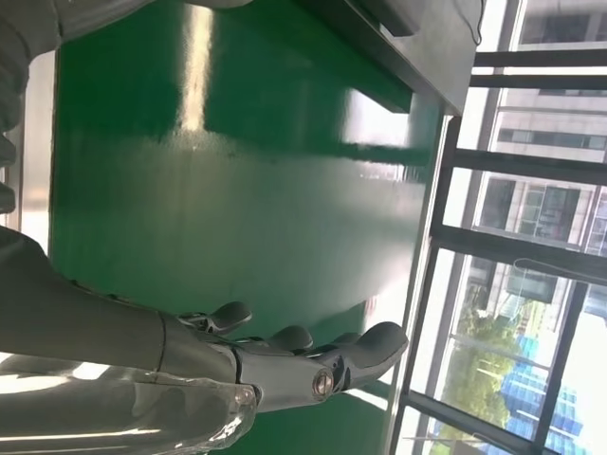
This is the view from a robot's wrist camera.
Going straight from the surface at [570, 103] to the surface at [595, 348] covers 1.77 m.
The surface at [541, 69] has a depth from the camera of 3.02 m.
The surface at [542, 409] has a depth from the camera of 3.03 m.
Seen from the camera, the surface at [566, 254] lies at a depth of 2.85 m.
From the lens, the surface at [498, 190] is about 3.22 m away.
The surface at [498, 190] and the surface at [573, 410] sit about 1.70 m from each other.
